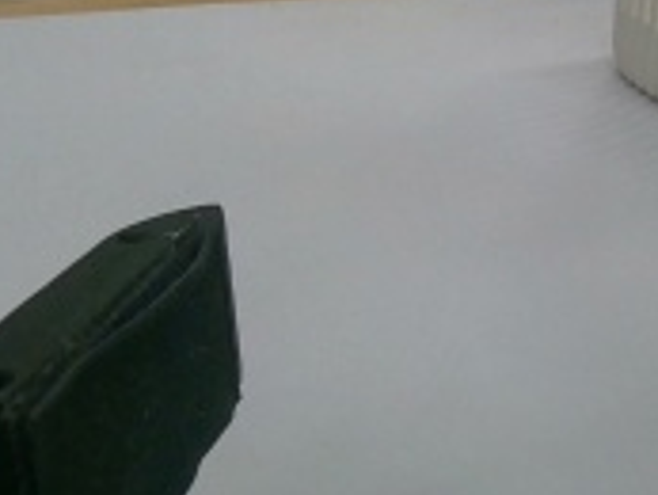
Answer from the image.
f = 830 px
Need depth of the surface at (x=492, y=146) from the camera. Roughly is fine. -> 292 millimeters
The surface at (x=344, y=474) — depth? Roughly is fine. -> 181 millimeters
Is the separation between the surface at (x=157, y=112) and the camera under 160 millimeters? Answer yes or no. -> no
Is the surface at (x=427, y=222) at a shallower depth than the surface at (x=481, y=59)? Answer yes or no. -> yes
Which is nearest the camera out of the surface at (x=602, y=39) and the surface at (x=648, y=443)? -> the surface at (x=648, y=443)
